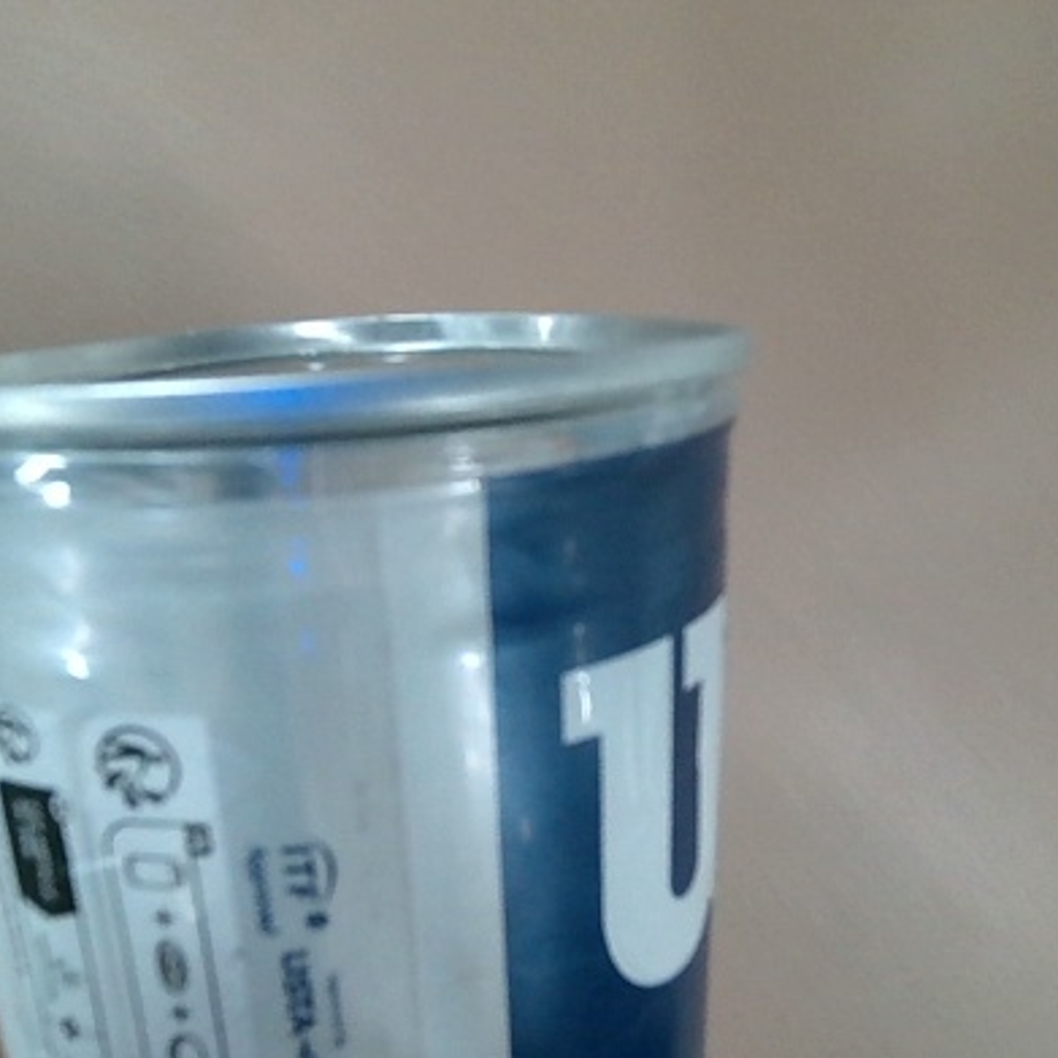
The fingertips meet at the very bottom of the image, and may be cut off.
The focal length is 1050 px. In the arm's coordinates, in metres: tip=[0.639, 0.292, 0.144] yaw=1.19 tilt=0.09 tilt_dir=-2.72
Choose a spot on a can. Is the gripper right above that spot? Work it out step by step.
Can: at (317, 623)
Spot straight below the gripper: (485, 831)
Gap right in the image ≈ 0.003 m
Gap up in the image ≈ 0.067 m
Image right, in the arm's axes = (cos(yaw), sin(yaw)) = (cos(1.19), sin(1.19)) = (0.372, 0.928)
Image up, in the arm's axes = (-sin(yaw), cos(yaw)) = (-0.928, 0.372)
Move = gap right · image right + gap up · image up = 0.003 · (0.372, 0.928) + 0.067 · (-0.928, 0.372) = (-0.061, 0.028) m
Goal = tip + move = (0.639, 0.292) + (-0.061, 0.028) = (0.578, 0.320) m
Distance to move = √((-0.061)² + 0.028²) = 0.067 m
Lined up (within 0.02 m)? 0.067 ≥ 0.02, so no
